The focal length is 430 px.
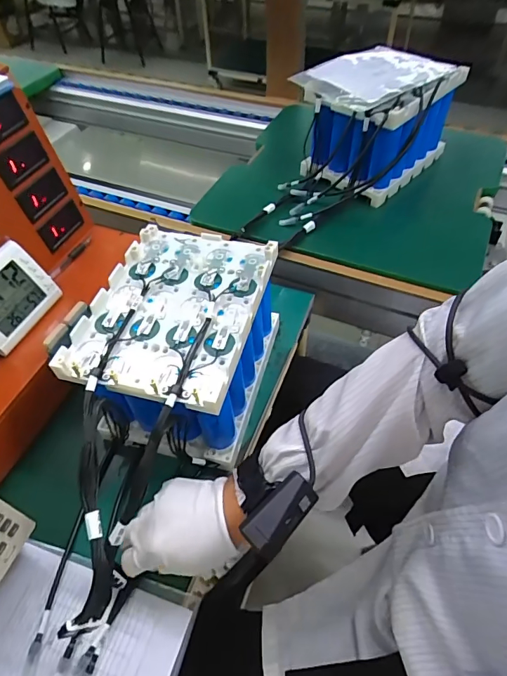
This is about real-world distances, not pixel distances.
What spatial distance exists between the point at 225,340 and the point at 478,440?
0.808 ft

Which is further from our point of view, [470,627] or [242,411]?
[242,411]

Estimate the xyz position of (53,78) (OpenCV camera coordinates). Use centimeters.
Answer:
(-56.6, -73.6, 123.0)

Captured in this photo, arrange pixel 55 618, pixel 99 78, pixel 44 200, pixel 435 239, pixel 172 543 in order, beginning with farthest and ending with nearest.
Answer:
1. pixel 99 78
2. pixel 435 239
3. pixel 44 200
4. pixel 55 618
5. pixel 172 543

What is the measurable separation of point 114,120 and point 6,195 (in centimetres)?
80.6

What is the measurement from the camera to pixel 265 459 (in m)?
0.41

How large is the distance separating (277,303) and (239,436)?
240 mm

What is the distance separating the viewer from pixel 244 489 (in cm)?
39.9

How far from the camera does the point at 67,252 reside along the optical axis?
639 millimetres

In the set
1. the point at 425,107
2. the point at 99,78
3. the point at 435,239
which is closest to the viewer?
the point at 425,107

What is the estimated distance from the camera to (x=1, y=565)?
40.6 cm

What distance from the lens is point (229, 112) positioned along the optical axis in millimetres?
1130

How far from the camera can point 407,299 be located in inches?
26.27

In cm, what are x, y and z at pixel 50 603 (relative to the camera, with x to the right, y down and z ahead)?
(-20.5, 26.7, 43.6)

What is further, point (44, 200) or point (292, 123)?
point (292, 123)

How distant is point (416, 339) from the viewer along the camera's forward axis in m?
0.38

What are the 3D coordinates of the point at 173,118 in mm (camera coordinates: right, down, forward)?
(-211, -582, 1150)

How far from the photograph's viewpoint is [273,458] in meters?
0.40

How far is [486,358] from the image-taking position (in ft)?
1.08

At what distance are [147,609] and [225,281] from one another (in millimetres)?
355

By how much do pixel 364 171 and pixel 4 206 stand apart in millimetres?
555

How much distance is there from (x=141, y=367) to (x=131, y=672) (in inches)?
11.21

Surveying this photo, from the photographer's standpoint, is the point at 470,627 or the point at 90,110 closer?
the point at 470,627
